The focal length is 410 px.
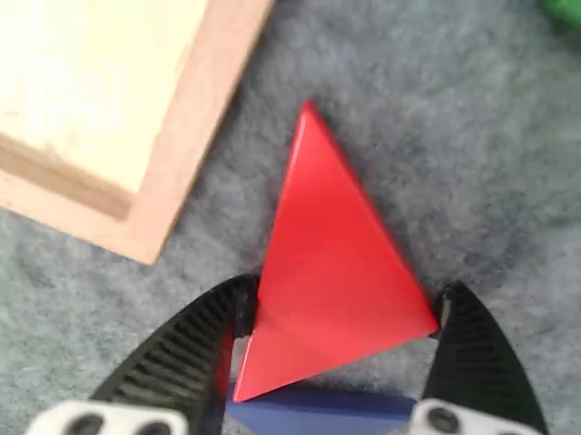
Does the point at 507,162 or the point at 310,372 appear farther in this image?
the point at 310,372

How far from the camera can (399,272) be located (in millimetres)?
104

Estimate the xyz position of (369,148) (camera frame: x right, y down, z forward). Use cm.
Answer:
(1.6, -1.6, 9.5)

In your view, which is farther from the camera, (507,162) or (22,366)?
(22,366)

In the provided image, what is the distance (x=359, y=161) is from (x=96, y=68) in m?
0.061

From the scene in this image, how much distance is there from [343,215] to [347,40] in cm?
3.8

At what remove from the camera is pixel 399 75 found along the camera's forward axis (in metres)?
0.087

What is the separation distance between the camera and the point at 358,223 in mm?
97

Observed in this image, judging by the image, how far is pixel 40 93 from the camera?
0.293ft

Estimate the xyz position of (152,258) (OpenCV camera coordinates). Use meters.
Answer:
(-0.037, 0.010, 0.102)

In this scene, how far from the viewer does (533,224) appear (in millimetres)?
104

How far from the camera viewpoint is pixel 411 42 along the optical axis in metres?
0.084

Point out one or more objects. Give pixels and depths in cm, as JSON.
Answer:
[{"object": "red triangle", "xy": [331, 263], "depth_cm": 10.4}]

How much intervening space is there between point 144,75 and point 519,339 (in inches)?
4.90

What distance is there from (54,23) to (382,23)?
66 mm

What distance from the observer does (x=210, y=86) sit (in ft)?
0.277

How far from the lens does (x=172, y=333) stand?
9.3cm

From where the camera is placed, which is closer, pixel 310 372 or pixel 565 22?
pixel 565 22
